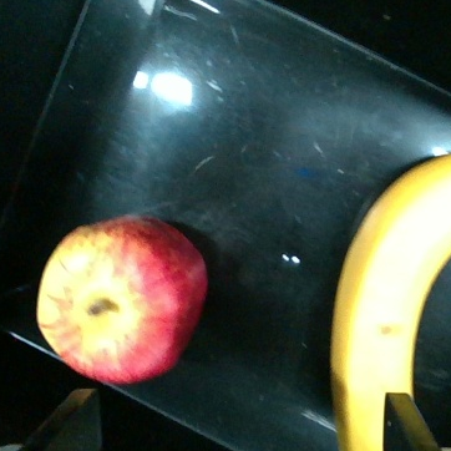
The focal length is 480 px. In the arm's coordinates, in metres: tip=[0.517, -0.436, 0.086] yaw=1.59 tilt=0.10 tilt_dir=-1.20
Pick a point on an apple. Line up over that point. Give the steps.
Apple: pixel (122, 298)
Going straight down, the gripper lands at: (268, 333)
Gap right in the picture ~ -0.051 m
Gap up in the picture ~ 0.035 m
Picture right, in the arm's axes = (cos(yaw), sin(yaw)) = (cos(1.59), sin(1.59)) = (-0.019, 1.000)
Picture up, in the arm's axes = (-sin(yaw), cos(yaw)) = (-1.000, -0.019)
Move = gap right * picture right + gap up * picture up = -0.051 * (-0.019, 1.000) + 0.035 * (-1.000, -0.019) = (-0.034, -0.052) m
Goal = tip + move = (0.517, -0.436) + (-0.034, -0.052) = (0.483, -0.488) m
Length of the move = sqrt((-0.034)**2 + (-0.052)**2) = 0.062 m
Already lined up (within 0.02 m)? 0.062 >= 0.02, so no
